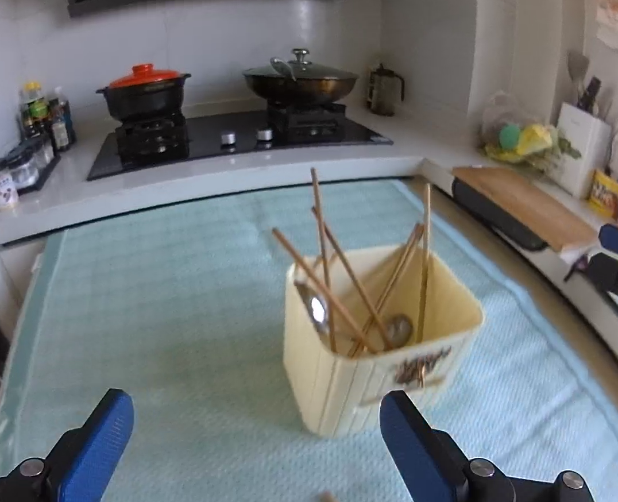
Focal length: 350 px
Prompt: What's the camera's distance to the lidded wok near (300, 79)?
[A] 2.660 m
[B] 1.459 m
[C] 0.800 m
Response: C

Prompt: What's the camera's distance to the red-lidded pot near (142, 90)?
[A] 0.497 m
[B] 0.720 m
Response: B

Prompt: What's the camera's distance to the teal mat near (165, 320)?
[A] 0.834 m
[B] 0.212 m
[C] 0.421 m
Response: C

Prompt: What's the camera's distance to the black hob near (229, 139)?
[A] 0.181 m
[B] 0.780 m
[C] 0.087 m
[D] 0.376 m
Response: B

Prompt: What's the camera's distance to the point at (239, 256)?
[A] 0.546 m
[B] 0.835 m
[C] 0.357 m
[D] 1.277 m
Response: A

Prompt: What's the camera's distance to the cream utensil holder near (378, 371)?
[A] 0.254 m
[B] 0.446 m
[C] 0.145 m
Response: A

